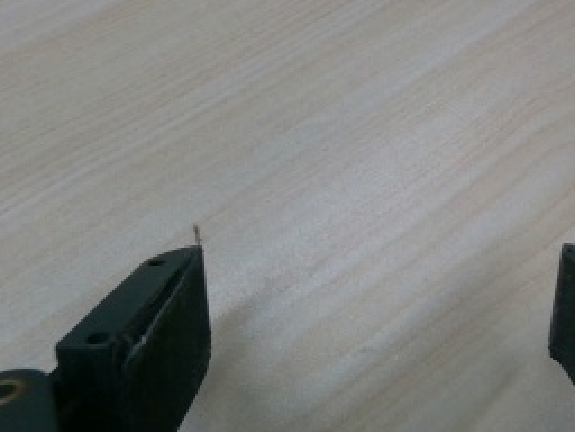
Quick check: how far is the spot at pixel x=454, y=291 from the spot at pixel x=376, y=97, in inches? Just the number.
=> 2.4
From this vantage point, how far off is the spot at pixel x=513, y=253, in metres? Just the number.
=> 0.117
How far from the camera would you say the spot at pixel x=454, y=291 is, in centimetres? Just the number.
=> 11.5
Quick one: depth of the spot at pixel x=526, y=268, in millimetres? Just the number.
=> 115
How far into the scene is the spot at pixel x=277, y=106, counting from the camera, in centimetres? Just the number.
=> 14.2
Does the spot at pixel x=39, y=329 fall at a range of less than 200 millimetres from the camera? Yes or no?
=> Yes.
